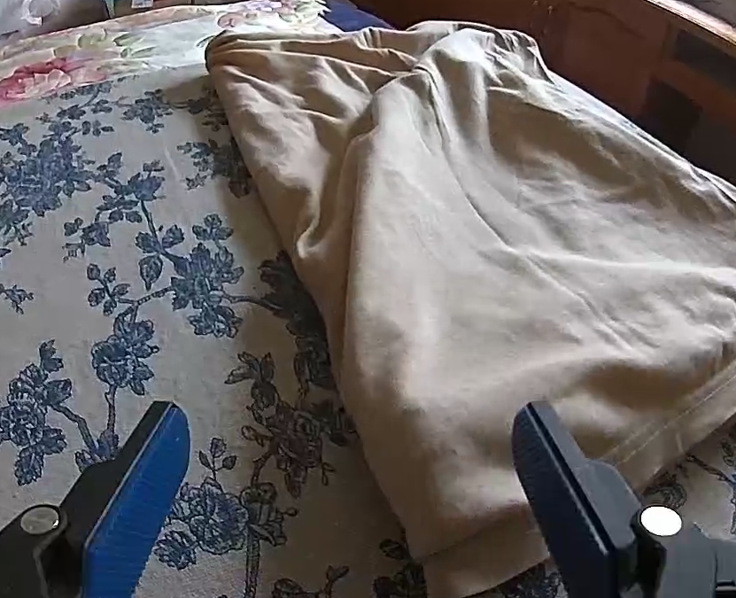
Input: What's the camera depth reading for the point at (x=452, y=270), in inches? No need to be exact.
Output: 8 inches.
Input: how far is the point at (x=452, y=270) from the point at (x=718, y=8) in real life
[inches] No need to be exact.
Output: 64 inches.
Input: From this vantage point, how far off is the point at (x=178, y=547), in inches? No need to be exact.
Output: 5 inches.
